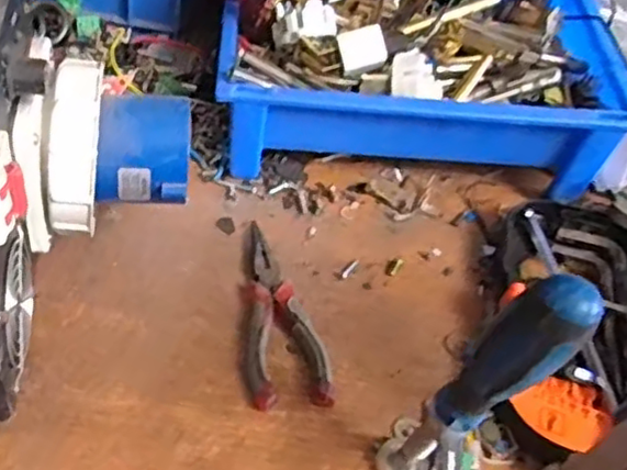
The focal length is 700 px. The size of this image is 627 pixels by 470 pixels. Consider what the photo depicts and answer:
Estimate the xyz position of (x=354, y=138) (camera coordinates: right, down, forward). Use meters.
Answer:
(0.029, -0.075, 0.575)

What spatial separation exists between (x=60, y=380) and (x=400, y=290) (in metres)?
0.25

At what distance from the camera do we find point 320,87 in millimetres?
535

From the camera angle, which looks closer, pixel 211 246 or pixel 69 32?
pixel 211 246

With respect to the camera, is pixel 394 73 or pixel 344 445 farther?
pixel 394 73

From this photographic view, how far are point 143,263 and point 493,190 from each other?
29.9 centimetres

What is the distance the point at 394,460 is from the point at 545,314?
17.4cm

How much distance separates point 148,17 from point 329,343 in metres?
0.38

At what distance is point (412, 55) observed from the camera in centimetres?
54.9

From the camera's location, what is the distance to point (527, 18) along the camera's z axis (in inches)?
24.54

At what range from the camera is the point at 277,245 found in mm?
537

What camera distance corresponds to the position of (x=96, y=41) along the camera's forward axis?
2.122ft

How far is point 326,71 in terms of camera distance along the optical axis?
0.55 m

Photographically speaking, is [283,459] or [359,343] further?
[359,343]

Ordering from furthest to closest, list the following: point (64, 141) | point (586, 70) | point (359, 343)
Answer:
1. point (586, 70)
2. point (359, 343)
3. point (64, 141)

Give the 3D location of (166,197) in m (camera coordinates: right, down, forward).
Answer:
(-0.089, -0.023, 0.416)

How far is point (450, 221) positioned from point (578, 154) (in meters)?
0.10

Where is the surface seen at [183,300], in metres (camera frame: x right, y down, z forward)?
(-0.092, 0.046, 0.489)

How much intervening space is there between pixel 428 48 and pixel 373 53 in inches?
2.40

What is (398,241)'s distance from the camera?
1.852ft

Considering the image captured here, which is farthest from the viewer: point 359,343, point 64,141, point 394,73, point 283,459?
point 394,73

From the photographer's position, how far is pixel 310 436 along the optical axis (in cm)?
43.6

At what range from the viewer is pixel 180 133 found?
409 millimetres
